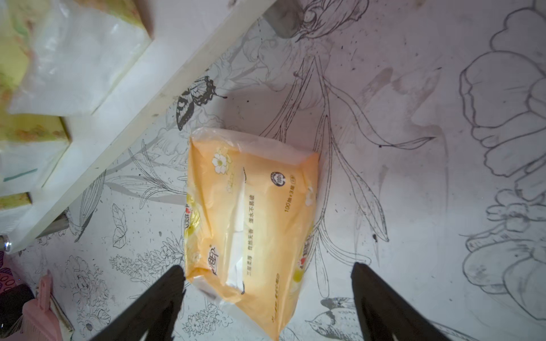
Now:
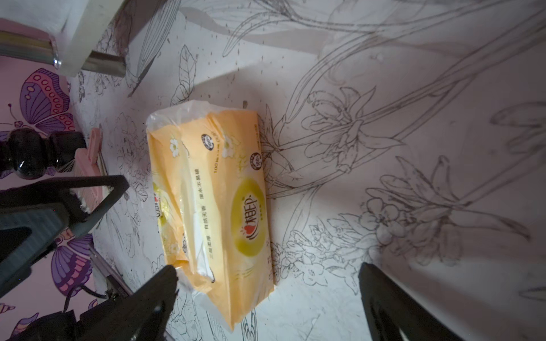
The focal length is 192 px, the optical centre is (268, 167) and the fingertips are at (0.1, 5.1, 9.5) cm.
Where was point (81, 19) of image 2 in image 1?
[38, 221]
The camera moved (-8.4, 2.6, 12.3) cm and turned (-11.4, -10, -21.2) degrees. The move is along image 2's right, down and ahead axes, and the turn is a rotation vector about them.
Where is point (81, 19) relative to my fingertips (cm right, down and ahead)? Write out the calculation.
Match in image 1: (38, 221)
Lens distortion: small, but non-square pixels can throw off triangulation
Depth by eye ~ 15.1 cm
Right of the camera ~ -14.8 cm
Down from the camera ~ -10.9 cm
Offset = (right, down, depth) - fingertips = (-14.8, -10.9, 15.1) - (0.1, 5.1, 9.5) = (-14.9, -16.0, 5.6) cm
Between the fingers? no
